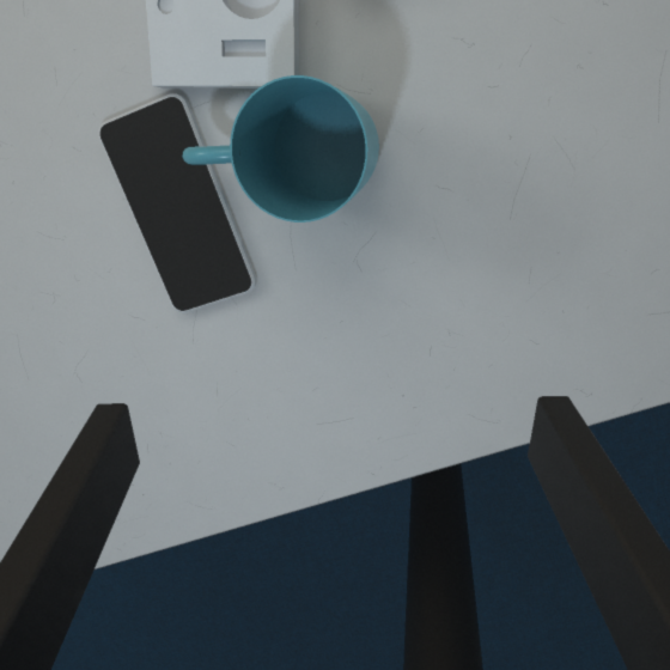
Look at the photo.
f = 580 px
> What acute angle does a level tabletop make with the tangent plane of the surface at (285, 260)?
Roughly 0°.
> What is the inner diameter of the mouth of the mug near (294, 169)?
Roughly 2.9 in.
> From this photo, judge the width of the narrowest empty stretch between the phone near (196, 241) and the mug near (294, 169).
Roughly 0.9 in.
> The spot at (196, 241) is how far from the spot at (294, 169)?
Roughly 3.5 in.
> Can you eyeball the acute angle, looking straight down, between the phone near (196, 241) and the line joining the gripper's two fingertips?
Roughly 71°.
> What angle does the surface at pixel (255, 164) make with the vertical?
Roughly 0°.
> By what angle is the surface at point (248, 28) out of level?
Roughly 0°.
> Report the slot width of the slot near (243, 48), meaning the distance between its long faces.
Roughly 0.4 in.
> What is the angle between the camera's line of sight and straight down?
Roughly 21°.
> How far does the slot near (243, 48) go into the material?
Roughly 0.2 in.
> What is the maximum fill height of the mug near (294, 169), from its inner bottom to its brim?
Roughly 3.6 in.
